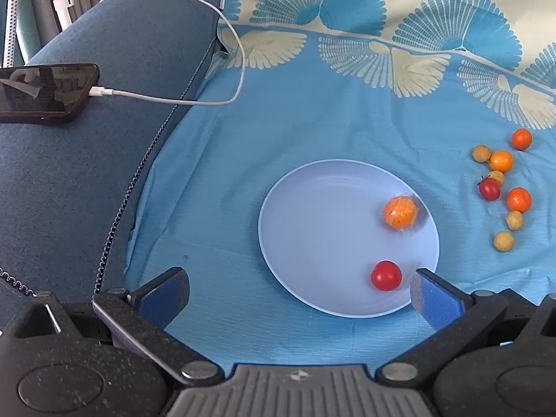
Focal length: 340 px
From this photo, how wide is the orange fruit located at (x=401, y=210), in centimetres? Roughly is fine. About 4 centimetres.
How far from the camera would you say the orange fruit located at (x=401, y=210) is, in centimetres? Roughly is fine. About 36 centimetres from the camera.
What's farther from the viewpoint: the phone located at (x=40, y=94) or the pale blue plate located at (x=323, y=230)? The more distant is the pale blue plate.
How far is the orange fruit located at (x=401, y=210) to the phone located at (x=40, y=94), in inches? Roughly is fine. I'd say 15 inches.
